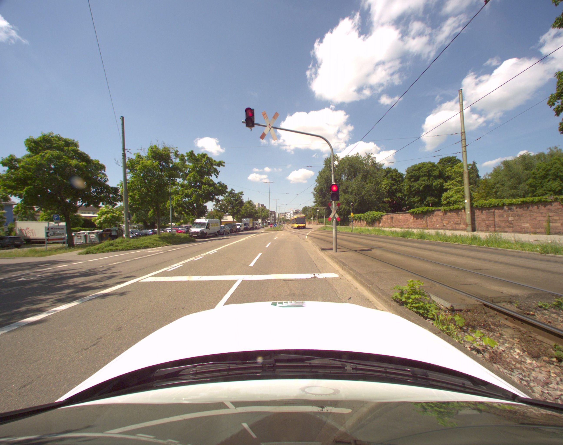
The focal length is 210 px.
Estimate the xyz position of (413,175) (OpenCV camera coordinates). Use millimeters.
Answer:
(44746, -16006, 73795)

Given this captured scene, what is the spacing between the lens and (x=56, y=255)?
14507 mm

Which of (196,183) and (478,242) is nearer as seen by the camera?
(478,242)

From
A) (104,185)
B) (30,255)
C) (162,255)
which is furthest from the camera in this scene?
(104,185)

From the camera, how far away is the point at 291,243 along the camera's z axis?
1536 cm

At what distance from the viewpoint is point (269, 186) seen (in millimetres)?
44746

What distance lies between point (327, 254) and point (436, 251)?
4.36 m

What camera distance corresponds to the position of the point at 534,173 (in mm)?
48669

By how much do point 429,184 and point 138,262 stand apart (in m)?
82.9

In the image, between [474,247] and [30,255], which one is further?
[30,255]

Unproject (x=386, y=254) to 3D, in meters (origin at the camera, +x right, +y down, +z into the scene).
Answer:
(4.02, 1.30, 8.35)

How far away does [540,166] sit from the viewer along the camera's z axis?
47.4 meters

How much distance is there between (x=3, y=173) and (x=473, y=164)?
100779 mm

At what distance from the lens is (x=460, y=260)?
6.65m

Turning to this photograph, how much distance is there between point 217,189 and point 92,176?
41.8ft

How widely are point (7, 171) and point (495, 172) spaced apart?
113 metres

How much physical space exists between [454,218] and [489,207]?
325 centimetres

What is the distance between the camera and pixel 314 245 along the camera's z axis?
13053 millimetres

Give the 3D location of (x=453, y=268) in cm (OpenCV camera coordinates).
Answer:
(453, 125, 568)

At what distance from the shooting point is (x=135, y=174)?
17.9 metres

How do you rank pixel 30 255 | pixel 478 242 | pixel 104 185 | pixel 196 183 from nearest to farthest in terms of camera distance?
pixel 478 242
pixel 30 255
pixel 104 185
pixel 196 183

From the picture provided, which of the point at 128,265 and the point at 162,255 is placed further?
the point at 162,255

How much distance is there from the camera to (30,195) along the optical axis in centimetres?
1596
